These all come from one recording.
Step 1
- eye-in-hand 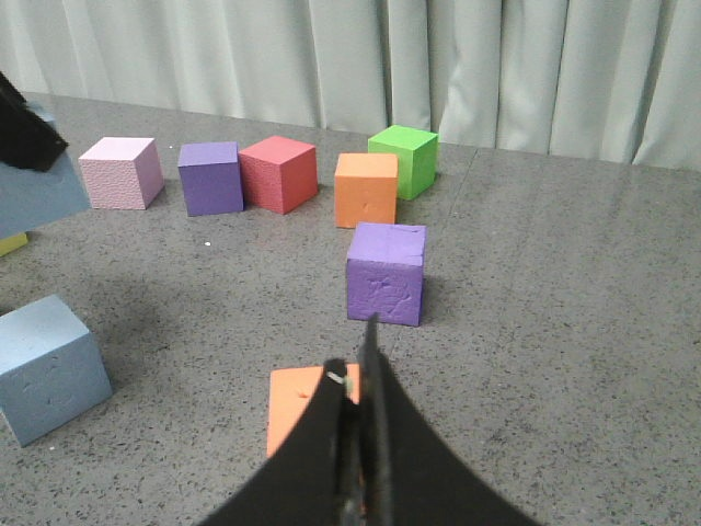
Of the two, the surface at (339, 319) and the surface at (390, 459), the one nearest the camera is the surface at (390, 459).
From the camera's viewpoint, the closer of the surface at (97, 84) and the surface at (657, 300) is the surface at (657, 300).
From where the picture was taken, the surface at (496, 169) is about 0.683m away.
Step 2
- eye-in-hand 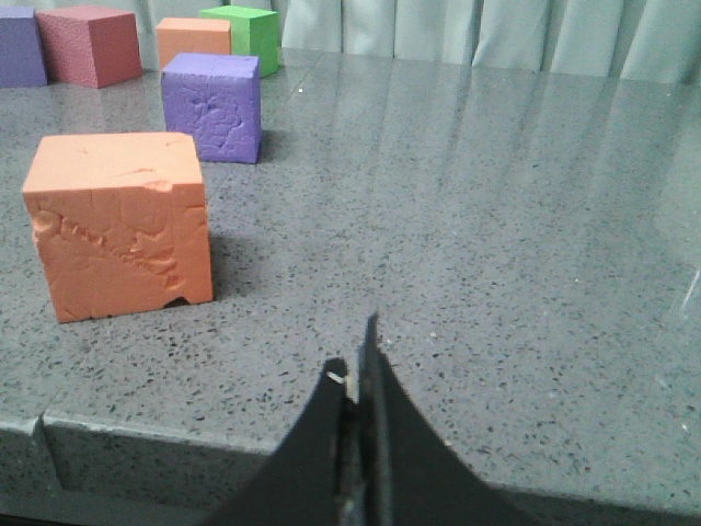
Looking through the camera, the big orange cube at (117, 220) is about 0.208m away.
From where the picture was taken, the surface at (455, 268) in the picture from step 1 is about 0.502m away.
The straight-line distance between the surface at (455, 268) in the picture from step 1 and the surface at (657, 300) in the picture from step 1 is 0.169m.
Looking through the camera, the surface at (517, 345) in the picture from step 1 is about 0.414m away.
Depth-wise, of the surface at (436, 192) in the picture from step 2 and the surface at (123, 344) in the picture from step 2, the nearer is the surface at (123, 344) in the picture from step 2.
